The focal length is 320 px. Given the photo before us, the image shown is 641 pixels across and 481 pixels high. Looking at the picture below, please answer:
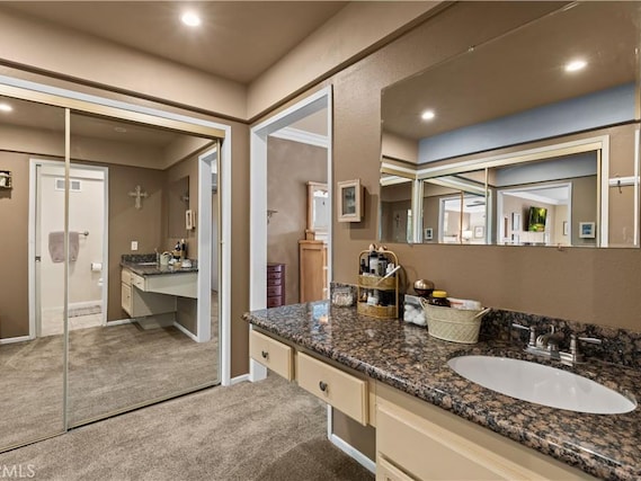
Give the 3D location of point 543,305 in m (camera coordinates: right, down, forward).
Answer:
(0.85, 0.25, 1.26)

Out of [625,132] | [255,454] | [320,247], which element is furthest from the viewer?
[320,247]

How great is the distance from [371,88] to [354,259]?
1.02 metres

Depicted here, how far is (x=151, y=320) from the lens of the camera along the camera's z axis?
277 cm

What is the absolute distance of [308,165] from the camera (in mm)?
4727

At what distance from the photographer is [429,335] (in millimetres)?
1366

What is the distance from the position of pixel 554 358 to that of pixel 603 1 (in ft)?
4.04

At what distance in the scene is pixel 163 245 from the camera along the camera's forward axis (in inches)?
108

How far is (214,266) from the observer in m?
2.89

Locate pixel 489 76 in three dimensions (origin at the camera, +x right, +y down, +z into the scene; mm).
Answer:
(731, -715, 1416)

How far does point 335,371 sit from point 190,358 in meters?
2.17

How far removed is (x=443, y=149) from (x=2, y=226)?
10.6 ft

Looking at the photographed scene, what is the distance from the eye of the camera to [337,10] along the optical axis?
197cm

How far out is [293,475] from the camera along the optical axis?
69.0 inches

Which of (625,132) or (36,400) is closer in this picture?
(625,132)

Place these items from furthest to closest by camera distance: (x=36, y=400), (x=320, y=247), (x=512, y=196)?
1. (x=320, y=247)
2. (x=36, y=400)
3. (x=512, y=196)

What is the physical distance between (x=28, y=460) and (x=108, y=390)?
666 mm

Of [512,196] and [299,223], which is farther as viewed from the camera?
[299,223]

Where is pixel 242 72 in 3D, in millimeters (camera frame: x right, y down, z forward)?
(-661, -1417, 2652)

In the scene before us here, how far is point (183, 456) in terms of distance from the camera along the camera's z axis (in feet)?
6.07

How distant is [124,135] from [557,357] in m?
2.97

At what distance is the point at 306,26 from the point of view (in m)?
2.10

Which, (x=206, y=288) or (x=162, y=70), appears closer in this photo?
(x=162, y=70)
